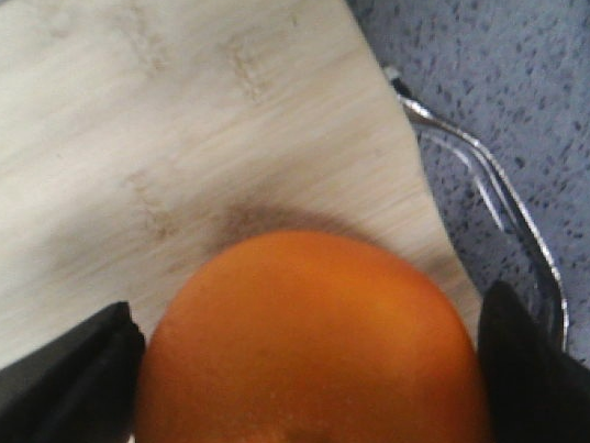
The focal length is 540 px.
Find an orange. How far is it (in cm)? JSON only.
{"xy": [309, 386], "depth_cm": 9.3}
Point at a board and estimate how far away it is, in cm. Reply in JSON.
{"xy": [155, 128], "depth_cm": 14.0}
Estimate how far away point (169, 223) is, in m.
0.142
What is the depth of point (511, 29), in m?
0.158
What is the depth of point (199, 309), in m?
0.104
